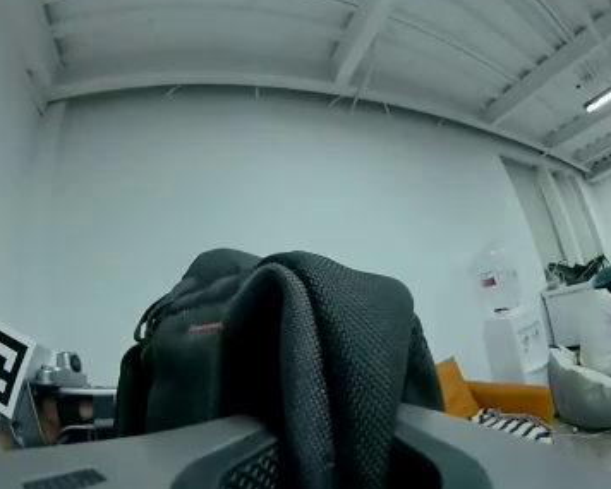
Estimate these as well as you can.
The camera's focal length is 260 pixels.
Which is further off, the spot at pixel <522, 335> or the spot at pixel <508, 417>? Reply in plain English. In this photo, of the spot at pixel <522, 335> and the spot at pixel <508, 417>, the more distant one is the spot at pixel <522, 335>.
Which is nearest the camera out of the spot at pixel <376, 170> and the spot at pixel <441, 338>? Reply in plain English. Between the spot at pixel <376, 170> and the spot at pixel <441, 338>, the one closer to the camera is the spot at pixel <441, 338>.
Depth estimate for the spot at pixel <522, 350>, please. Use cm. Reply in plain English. The camera sees the spot at pixel <522, 350> at a depth of 119 centimeters.
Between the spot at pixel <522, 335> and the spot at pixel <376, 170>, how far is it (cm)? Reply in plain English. Going straight from the spot at pixel <376, 170> to the spot at pixel <522, 335> covers 147 centimeters.
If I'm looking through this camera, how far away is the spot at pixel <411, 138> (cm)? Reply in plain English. The image puts the spot at pixel <411, 138> at a depth of 199 centimeters.
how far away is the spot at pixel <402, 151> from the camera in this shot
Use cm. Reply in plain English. The distance from the camera to the spot at pixel <402, 151> comes out to 190 centimeters.
